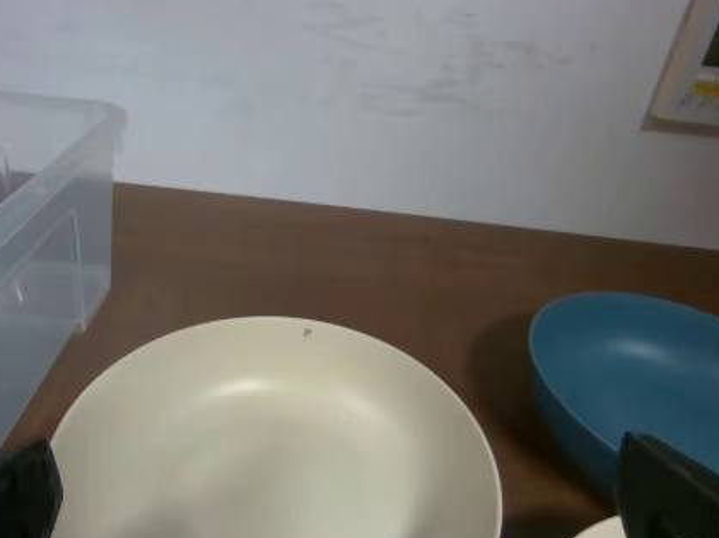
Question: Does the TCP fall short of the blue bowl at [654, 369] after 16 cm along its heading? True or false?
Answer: True

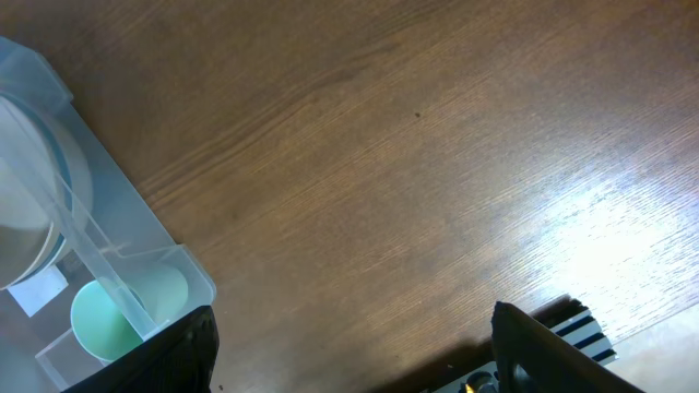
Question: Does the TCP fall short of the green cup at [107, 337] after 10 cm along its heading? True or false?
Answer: True

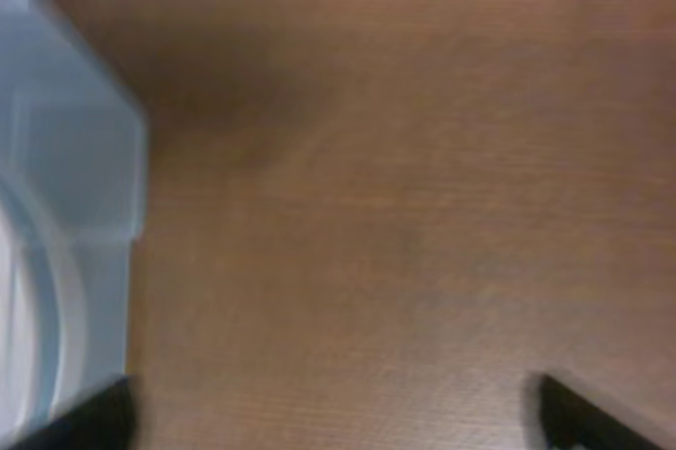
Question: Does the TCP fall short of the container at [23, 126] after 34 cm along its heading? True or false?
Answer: False

